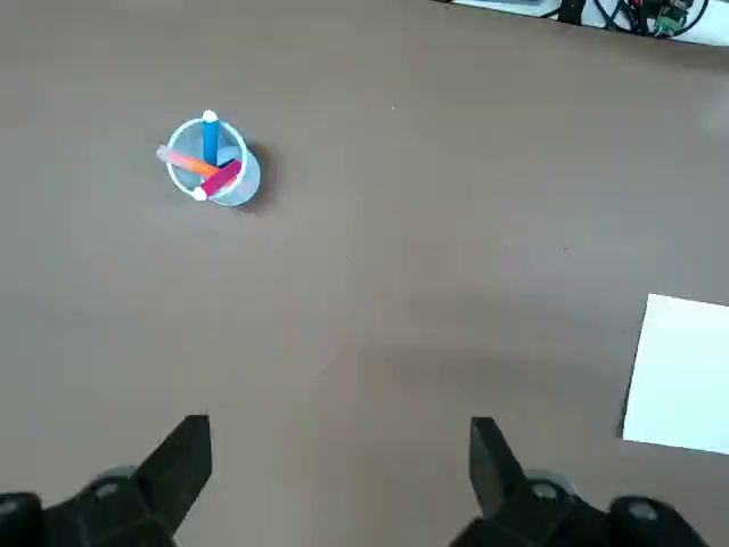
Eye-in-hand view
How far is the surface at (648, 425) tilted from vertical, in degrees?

90 deg.

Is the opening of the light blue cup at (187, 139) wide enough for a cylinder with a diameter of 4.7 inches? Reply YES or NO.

NO.

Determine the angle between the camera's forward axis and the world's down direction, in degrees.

3 deg.

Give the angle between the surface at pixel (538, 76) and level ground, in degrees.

0 deg.

